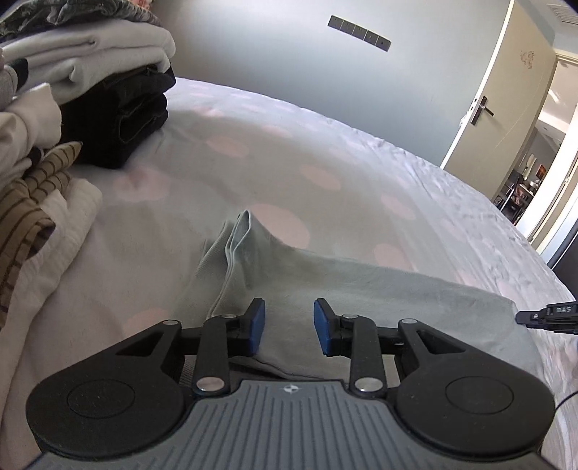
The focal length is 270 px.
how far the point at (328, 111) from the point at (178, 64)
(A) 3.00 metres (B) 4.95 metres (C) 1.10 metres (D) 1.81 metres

(C) 1.10 metres

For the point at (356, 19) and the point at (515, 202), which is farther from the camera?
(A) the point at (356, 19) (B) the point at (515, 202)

(B) the point at (515, 202)

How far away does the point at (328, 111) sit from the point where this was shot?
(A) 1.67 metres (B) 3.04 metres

(A) 1.67 metres

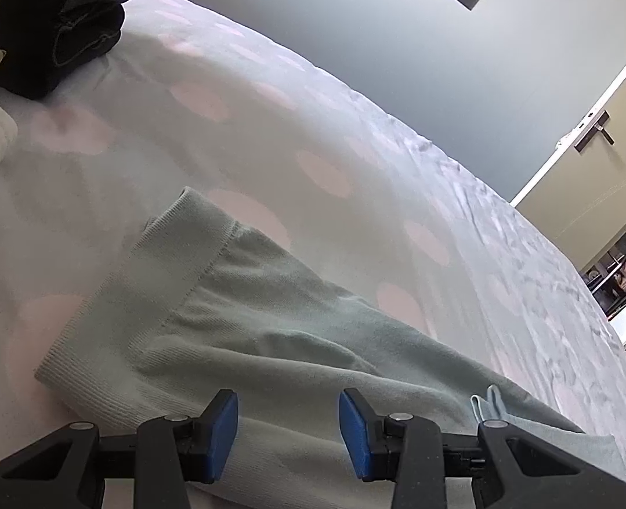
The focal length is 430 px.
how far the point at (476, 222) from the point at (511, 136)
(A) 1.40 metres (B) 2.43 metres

(A) 1.40 metres

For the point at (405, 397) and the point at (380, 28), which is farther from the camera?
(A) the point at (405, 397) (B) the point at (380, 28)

(B) the point at (380, 28)

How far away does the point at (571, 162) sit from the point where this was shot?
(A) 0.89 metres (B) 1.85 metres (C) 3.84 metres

(B) 1.85 metres

